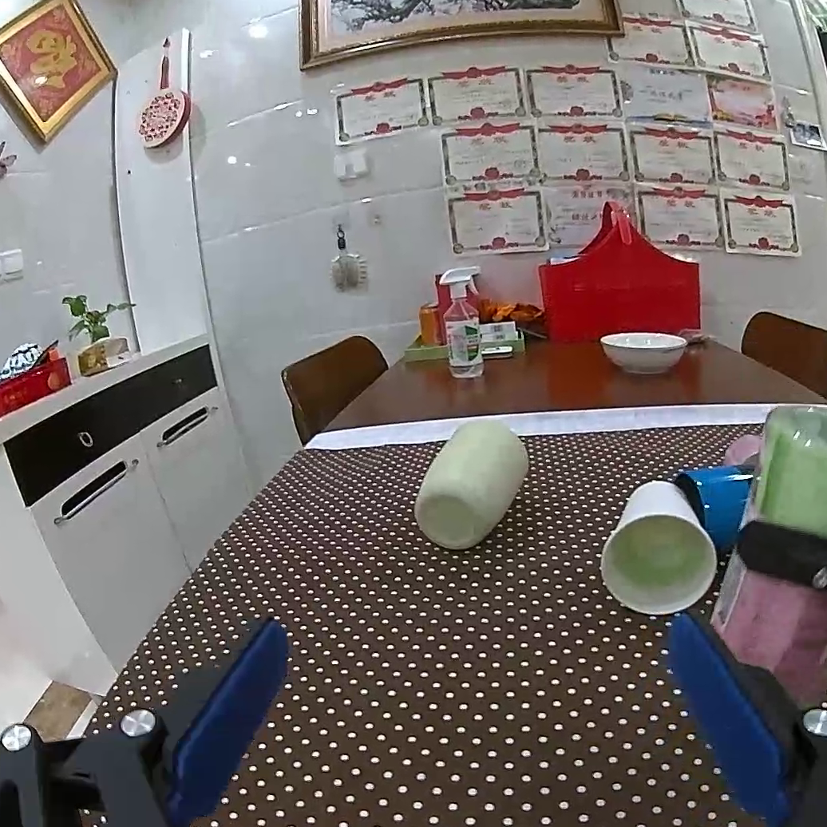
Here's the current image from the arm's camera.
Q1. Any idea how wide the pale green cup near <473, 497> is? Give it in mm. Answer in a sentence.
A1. The true width of the pale green cup near <473, 497> is 73 millimeters.

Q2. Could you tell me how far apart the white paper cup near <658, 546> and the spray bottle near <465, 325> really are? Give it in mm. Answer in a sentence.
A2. The segment joining the white paper cup near <658, 546> and the spray bottle near <465, 325> has a length of 711 millimeters.

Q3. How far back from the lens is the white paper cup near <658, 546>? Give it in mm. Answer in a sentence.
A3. From the viewpoint of this photo, the white paper cup near <658, 546> is 312 millimeters away.

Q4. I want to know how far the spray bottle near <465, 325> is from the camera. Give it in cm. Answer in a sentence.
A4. Measured from the camera, the spray bottle near <465, 325> is 91.6 centimeters away.

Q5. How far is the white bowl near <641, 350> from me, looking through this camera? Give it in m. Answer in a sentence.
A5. Measured from the camera, the white bowl near <641, 350> is 0.831 meters away.

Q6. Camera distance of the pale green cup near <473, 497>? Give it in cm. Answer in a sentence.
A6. From the lens, the pale green cup near <473, 497> is about 37.1 centimeters away.

